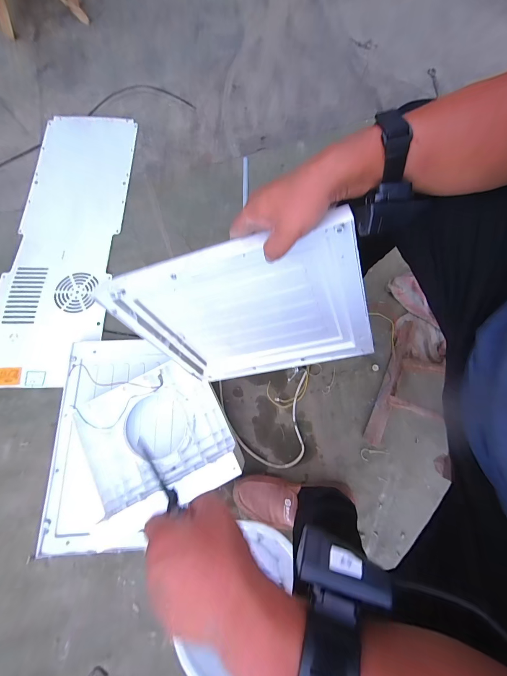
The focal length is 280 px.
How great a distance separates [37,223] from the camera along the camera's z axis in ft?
2.609

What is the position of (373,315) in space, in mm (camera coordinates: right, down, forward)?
(327, -69, 742)

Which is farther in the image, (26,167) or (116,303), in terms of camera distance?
(26,167)

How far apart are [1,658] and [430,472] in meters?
0.921

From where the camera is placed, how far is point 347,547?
0.247 m

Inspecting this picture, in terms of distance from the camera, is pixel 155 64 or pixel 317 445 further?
pixel 155 64

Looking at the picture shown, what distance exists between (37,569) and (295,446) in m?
0.566

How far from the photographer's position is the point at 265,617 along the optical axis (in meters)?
0.218

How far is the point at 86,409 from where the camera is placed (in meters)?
0.651

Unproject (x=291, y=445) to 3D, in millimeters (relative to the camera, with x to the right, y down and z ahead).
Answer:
(92, 243, 696)

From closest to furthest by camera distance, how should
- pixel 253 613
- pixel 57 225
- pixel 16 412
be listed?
pixel 253 613 < pixel 16 412 < pixel 57 225

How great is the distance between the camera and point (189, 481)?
22.32 inches

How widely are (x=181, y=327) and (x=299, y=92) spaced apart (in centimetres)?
95.0

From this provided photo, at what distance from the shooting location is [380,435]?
2.213 feet

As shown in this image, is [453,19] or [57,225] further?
[453,19]

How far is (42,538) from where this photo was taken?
2.096 feet

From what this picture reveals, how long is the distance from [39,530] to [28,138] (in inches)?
42.09

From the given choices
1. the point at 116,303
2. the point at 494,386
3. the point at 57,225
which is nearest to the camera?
the point at 494,386

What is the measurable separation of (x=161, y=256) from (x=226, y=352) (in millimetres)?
386

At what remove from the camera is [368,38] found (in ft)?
2.918

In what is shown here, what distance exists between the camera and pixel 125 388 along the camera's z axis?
0.654 metres

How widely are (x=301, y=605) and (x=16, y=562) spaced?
0.683 metres

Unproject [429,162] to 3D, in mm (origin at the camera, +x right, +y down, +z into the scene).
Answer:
(171, -172, 246)
